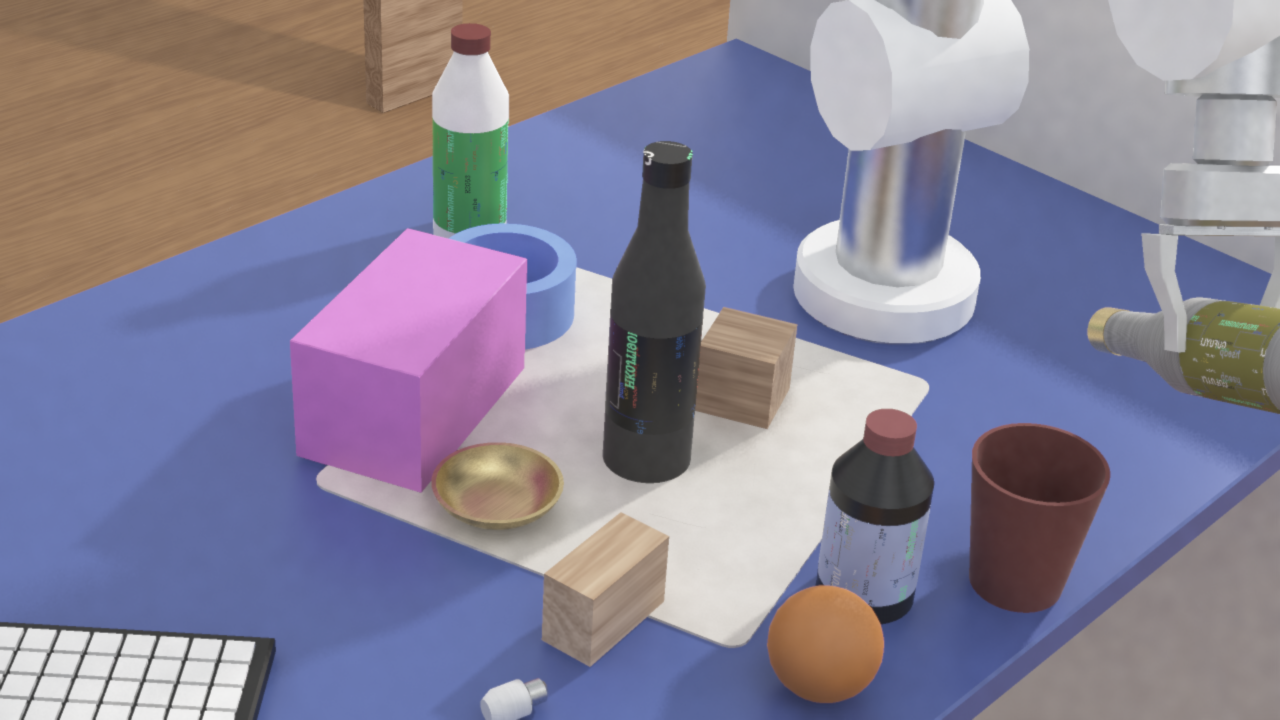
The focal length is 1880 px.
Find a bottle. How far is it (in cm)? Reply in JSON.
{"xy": [878, 516], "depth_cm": 110.1}
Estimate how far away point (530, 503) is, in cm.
121.9
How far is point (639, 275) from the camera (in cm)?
117.2
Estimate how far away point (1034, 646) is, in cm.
114.4
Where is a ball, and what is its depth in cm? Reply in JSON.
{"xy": [825, 644], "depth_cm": 104.9}
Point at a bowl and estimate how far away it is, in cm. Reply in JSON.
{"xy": [497, 485], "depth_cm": 123.3}
